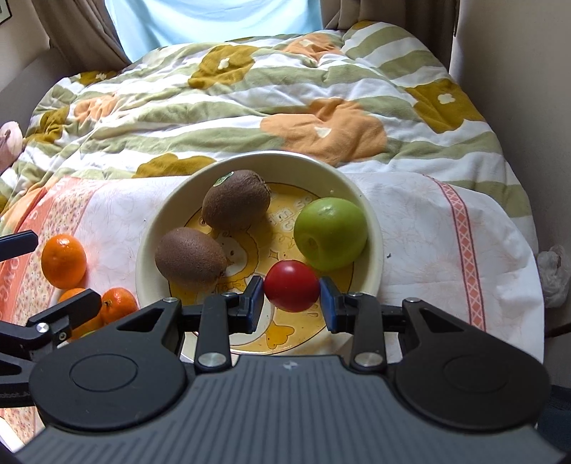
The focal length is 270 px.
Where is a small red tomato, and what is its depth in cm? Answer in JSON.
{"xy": [292, 285], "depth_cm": 13.1}
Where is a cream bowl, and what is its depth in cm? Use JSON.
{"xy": [373, 228], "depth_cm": 19.3}
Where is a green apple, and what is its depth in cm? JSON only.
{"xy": [331, 238], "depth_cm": 17.8}
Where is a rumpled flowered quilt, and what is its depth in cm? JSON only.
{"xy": [250, 96], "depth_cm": 67.1}
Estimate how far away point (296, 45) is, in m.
0.833
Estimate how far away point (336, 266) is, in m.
0.188
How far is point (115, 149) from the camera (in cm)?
68.8
